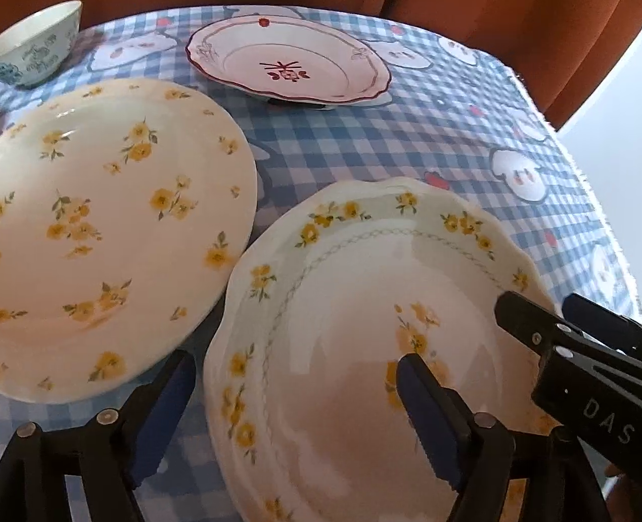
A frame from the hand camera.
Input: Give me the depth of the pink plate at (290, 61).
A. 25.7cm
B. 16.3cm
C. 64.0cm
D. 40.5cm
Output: A. 25.7cm
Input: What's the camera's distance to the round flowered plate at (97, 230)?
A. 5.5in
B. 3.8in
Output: A. 5.5in
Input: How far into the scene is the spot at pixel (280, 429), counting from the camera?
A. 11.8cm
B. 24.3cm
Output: A. 11.8cm
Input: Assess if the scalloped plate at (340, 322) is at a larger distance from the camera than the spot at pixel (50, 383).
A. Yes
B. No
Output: A. Yes
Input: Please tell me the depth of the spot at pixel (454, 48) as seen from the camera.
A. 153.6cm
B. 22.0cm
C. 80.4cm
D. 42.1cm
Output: D. 42.1cm
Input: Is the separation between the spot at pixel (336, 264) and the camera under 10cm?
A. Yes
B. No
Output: B. No
